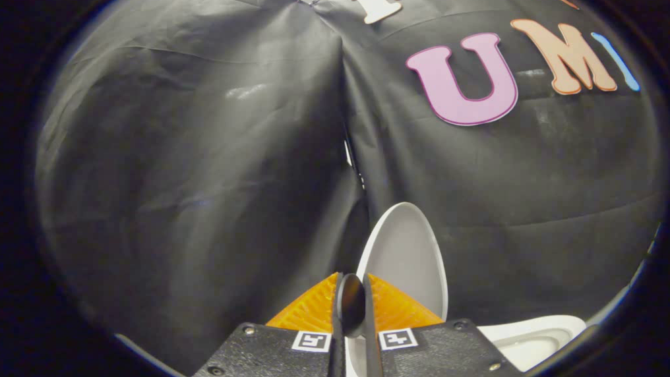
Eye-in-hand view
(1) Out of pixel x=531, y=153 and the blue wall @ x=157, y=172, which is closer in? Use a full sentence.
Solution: I can't find the blue wall in this picture.
